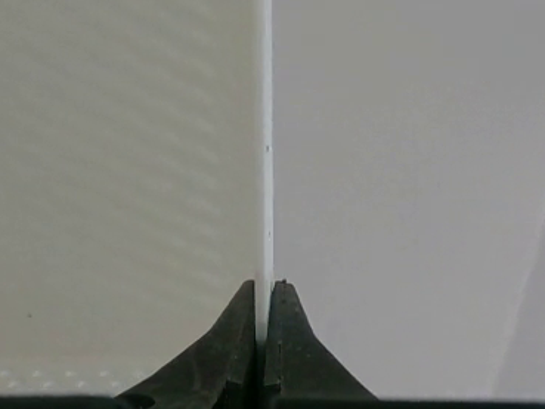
> In three-dimensional space, how far apart are the spot at pixel x=358, y=154 and the spot at pixel x=155, y=22, in cm? Leave out the unit.
38.7
> Depth check: which is nearer the camera, the spot at pixel x=406, y=236 or the spot at pixel x=204, y=211?
spot at pixel x=204, y=211
> the depth at the spot at pixel x=485, y=350, in cm? Leave out the unit.
58.3
